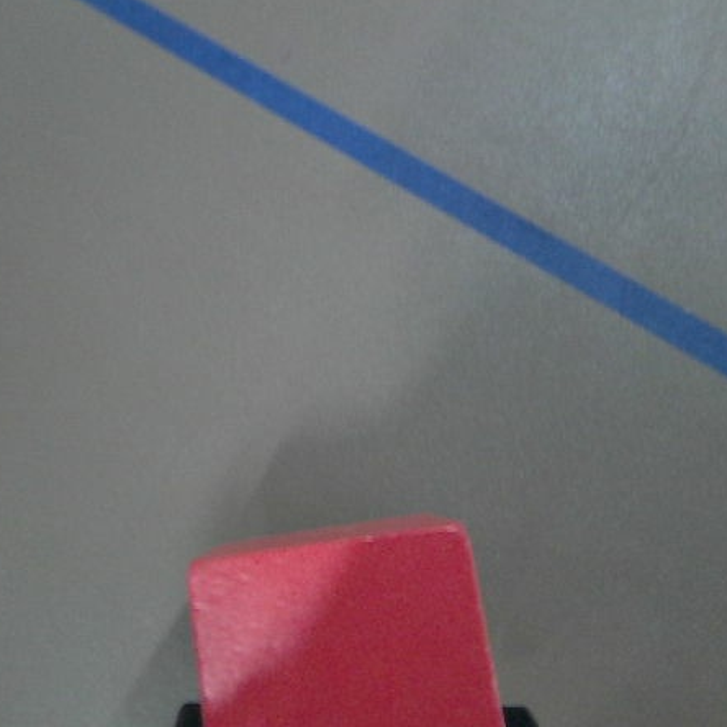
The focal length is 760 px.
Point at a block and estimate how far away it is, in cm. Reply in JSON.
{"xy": [334, 627], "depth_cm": 13.8}
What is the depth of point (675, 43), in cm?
22.8
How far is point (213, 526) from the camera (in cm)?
21.5
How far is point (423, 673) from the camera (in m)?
0.135
